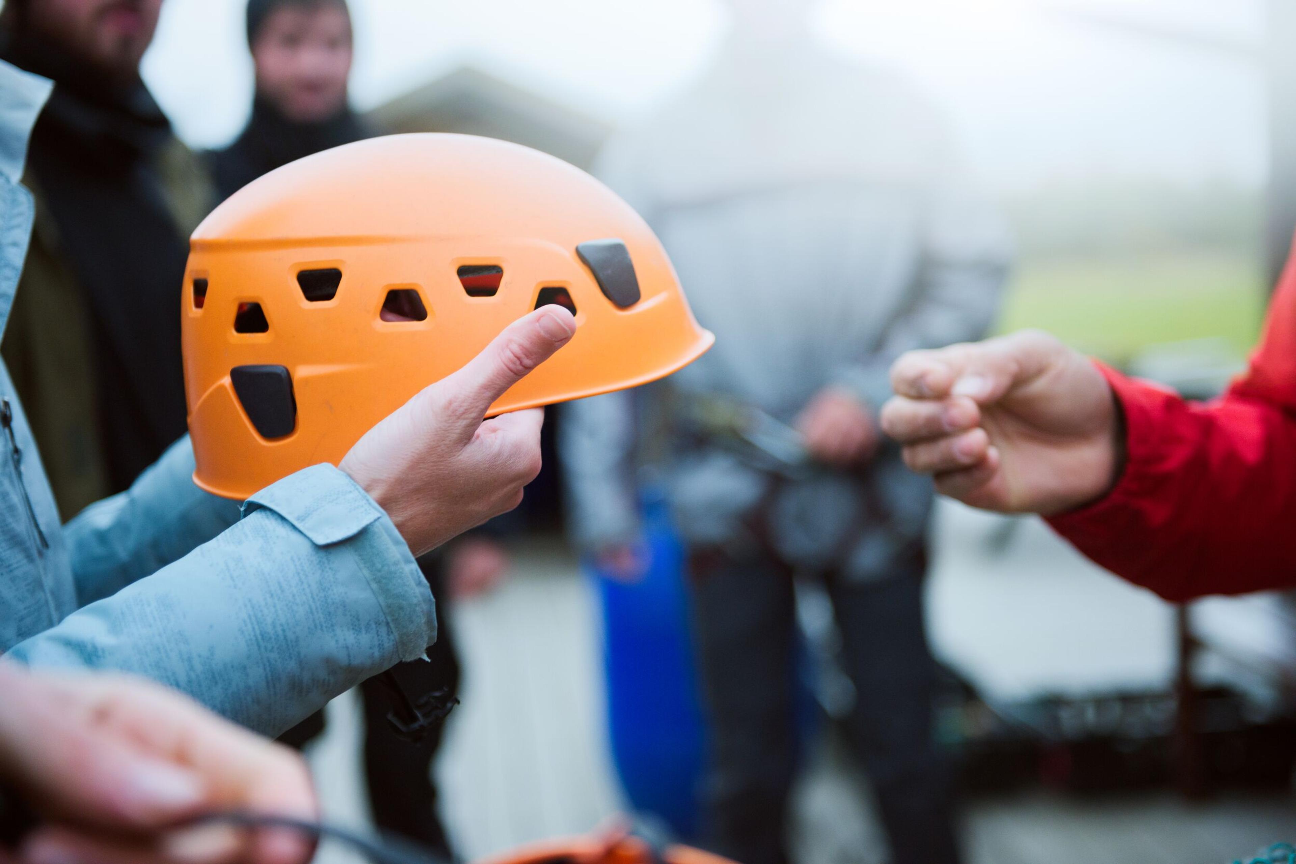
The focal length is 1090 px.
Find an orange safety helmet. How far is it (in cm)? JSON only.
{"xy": [408, 297], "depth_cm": 58.8}
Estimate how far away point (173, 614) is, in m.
0.474
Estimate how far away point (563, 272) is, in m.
0.577
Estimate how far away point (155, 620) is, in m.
0.473
